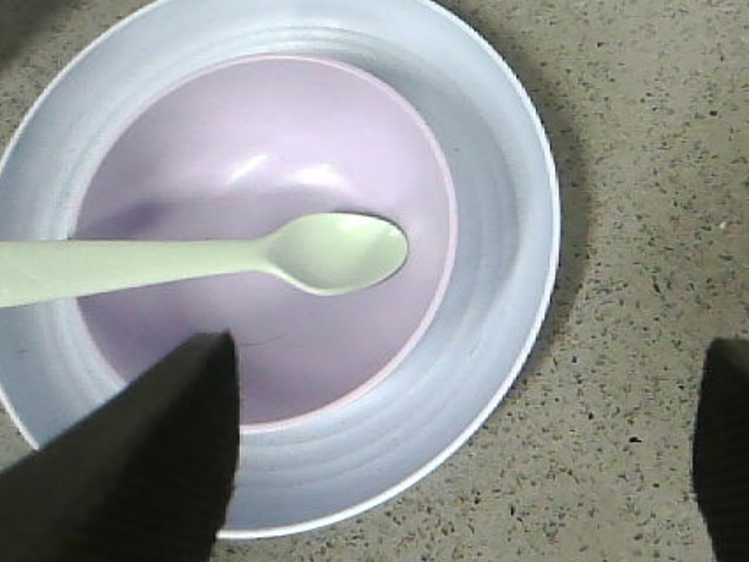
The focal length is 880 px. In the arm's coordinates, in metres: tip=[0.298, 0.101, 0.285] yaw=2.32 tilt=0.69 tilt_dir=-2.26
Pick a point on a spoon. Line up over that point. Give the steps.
Spoon: at (323, 252)
Spot straight below the gripper: (522, 437)
Offset right in the picture ≈ -0.076 m
Offset up in the picture ≈ 0.065 m
Picture right, in the arm's axes = (cos(yaw), sin(yaw)) = (cos(2.32), sin(2.32)) = (-0.681, 0.732)
Picture up, in the arm's axes = (-sin(yaw), cos(yaw)) = (-0.732, -0.681)
Move = offset right * picture right + offset up * picture up = -0.076 * (-0.681, 0.732) + 0.065 * (-0.732, -0.681) = (0.004, -0.100) m
New position = tip + move = (0.298, 0.101) + (0.004, -0.100) = (0.302, 0.001) m
Distance to move = sqrt(0.004^2 + (-0.100)^2) = 0.100 m
Lined up to begin with (within 0.02 m)? 0.100 >= 0.02, so no
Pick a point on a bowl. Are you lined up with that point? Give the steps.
Bowl: at (326, 457)
Spot straight below the gripper: (522, 437)
Offset right in the picture ≈ -0.070 m
Offset up in the picture ≈ -0.008 m
Picture right, in the arm's axes = (cos(yaw), sin(yaw)) = (cos(2.32), sin(2.32)) = (-0.681, 0.732)
Picture up, in the arm's axes = (-sin(yaw), cos(yaw)) = (-0.732, -0.681)
Move = offset right * picture right + offset up * picture up = -0.070 * (-0.681, 0.732) + (-0.008) * (-0.732, -0.681) = (0.054, -0.046) m
New position = tip + move = (0.298, 0.101) + (0.054, -0.046) = (0.352, 0.055) m
Distance to move = sqrt(0.054^2 + (-0.046)^2) = 0.071 m
Lined up (within 0.02 m)? 0.071 >= 0.02, so no
